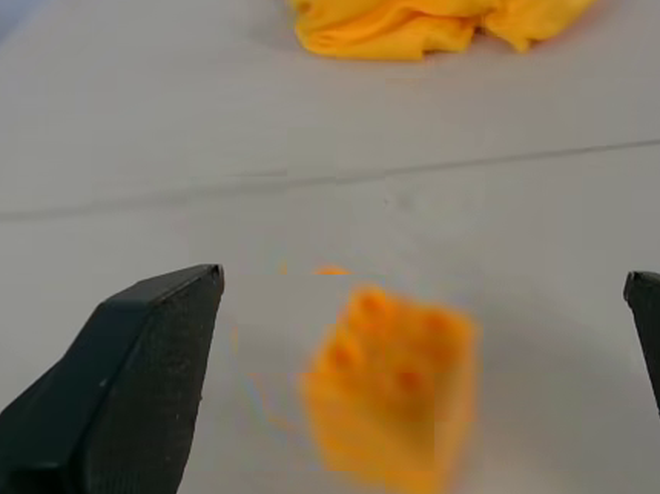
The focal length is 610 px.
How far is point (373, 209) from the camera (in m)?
0.24
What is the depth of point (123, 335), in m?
0.07
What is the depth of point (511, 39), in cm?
34.2
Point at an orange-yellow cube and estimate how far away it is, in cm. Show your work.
Position in the image: (390, 384)
Endpoints: (313, 362), (472, 420)
Apparent span = √((472 - 313)² + (420 - 362)²) = 169 px
Real span ≈ 4.8 cm
Depth = focal length × real span / apparent span = 610 × 4.8 / 169 = 17.3 cm
